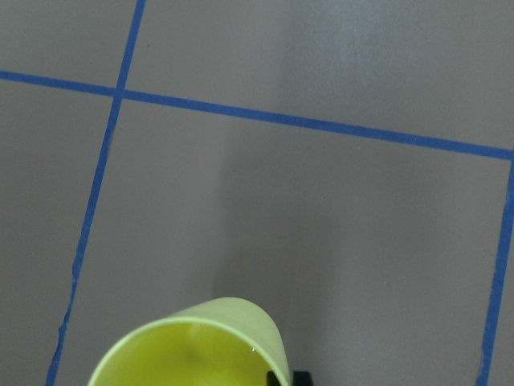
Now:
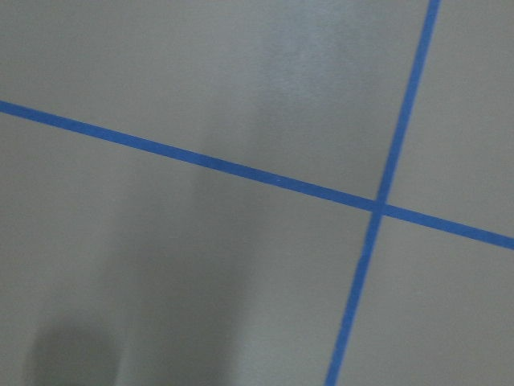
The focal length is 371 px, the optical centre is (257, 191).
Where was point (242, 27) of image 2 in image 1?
[343, 13]
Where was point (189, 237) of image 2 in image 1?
[311, 199]
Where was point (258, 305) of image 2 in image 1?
[377, 256]
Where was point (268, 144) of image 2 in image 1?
[375, 113]
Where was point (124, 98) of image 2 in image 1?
[245, 84]
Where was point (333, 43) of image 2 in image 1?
[429, 19]
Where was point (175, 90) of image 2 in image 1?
[289, 73]
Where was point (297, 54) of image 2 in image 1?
[396, 31]
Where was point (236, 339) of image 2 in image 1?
[359, 286]
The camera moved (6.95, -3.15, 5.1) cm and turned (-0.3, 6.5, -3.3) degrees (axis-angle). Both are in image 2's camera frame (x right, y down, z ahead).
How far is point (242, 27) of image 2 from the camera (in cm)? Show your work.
In image 1: (343, 13)
Lens distortion: small
With the camera's turn undone = (343, 13) rotated by (0.3, -6.5, 3.3) degrees = (310, 18)
Parallax in x = 310 - 242 = 68 px
Pixels from centre = 310 - 257 = 53 px
Depth = (focal length * move right - pixels from centre * move ahead) / parallax = (371 * 6.95 - 53 * 5.1) / 68 = (2578.45 - 270.3) / 68 = 2308.15 / 68 = 33.9 cm
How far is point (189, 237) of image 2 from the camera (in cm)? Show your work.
In image 1: (311, 199)
Lens distortion: small
With the camera's turn undone = (311, 199) rotated by (0.3, -6.5, 3.3) degrees = (268, 199)
Parallax in x = 268 - 189 = 79 px
Pixels from centre = 268 - 257 = 11 px
Depth = (focal length * move right - pixels from centre * move ahead) / parallax = (371 * 6.95 - 11 * 5.1) / 79 = (2578.45 - 56.1) / 79 = 2522.35 / 79 = 31.9 cm
